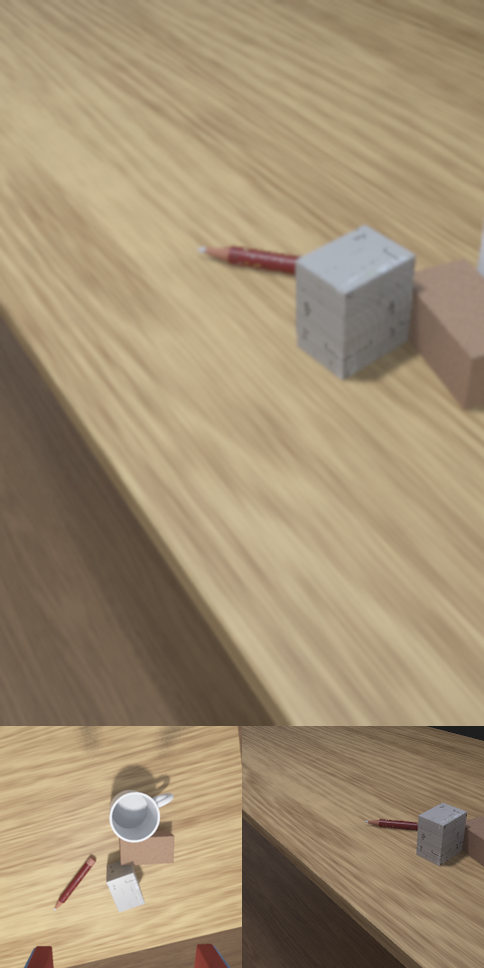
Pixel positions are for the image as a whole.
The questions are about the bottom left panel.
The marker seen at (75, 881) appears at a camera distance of forty-five centimetres.
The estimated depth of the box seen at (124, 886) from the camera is thirty-nine centimetres.
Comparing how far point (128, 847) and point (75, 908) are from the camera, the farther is point (75, 908).
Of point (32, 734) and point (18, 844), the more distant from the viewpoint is point (18, 844).
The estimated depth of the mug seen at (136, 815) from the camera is forty-three centimetres.
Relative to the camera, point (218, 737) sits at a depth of forty centimetres.
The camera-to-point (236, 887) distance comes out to forty-nine centimetres.
